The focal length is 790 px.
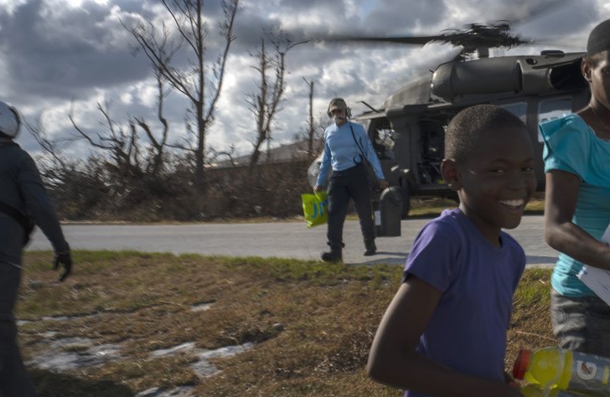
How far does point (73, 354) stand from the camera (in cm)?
677

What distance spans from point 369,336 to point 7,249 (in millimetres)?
2594

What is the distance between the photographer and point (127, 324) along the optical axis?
7.50m

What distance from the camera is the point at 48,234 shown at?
198 inches

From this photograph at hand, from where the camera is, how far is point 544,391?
2.05 metres

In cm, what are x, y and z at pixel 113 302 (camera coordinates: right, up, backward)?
(-201, -110, -847)

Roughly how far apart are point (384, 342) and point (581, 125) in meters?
1.24

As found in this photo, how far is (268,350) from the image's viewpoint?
6.05 meters

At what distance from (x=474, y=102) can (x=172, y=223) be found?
38.2ft

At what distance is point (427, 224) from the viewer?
7.07 ft

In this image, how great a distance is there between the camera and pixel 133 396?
18.1 ft

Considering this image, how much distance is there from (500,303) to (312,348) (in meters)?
3.82

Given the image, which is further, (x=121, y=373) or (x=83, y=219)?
(x=83, y=219)

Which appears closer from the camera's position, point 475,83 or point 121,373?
point 121,373

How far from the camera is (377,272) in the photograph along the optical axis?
7.58 metres

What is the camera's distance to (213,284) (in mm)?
8527

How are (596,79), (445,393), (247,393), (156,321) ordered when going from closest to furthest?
(445,393) → (596,79) → (247,393) → (156,321)

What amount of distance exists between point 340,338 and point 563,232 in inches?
138

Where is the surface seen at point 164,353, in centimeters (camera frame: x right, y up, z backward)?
(-114, -126, -654)

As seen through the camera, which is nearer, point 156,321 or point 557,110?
point 156,321

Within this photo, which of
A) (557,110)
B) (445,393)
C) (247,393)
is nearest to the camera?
(445,393)

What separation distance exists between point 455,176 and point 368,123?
13.8 metres

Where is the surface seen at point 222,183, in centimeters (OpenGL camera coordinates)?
(-262, 49, -2551)
